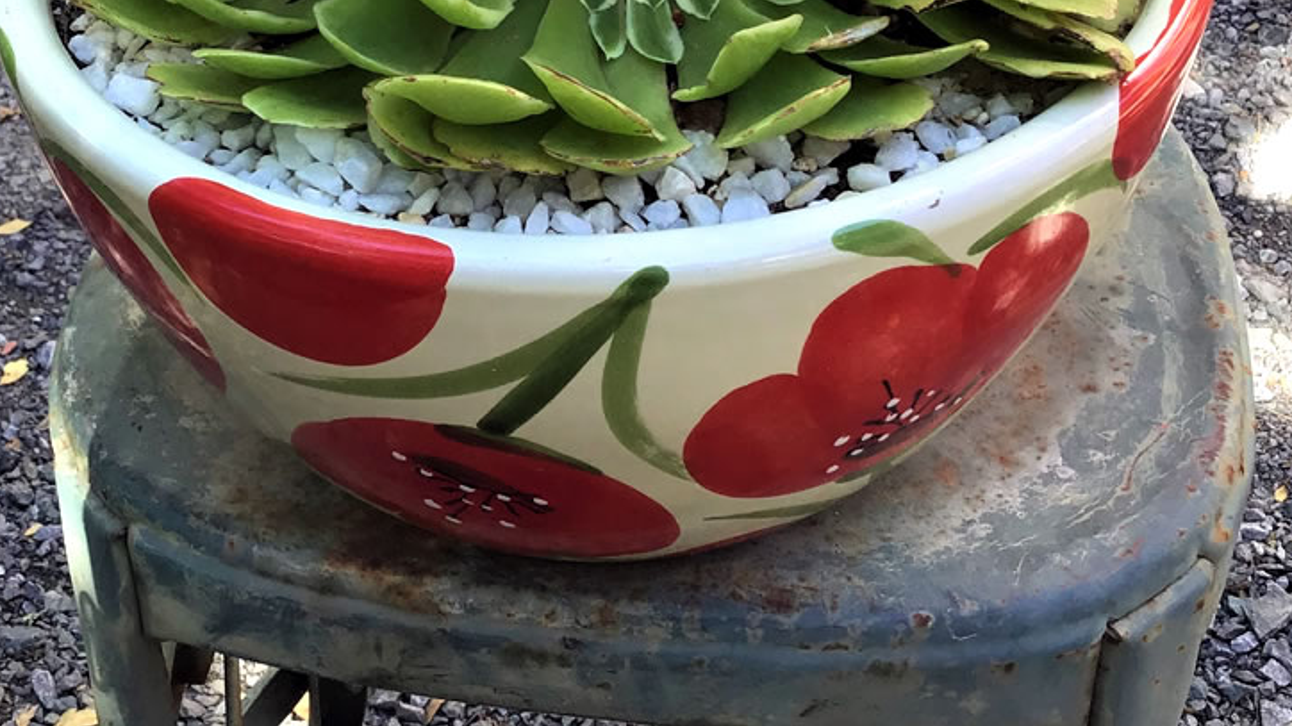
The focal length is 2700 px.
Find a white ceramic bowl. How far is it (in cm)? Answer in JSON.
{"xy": [602, 321], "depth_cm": 70.8}
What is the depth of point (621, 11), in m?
0.75
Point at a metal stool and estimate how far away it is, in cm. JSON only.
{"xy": [721, 635], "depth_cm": 81.7}
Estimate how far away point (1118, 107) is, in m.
0.75
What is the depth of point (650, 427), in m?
0.73
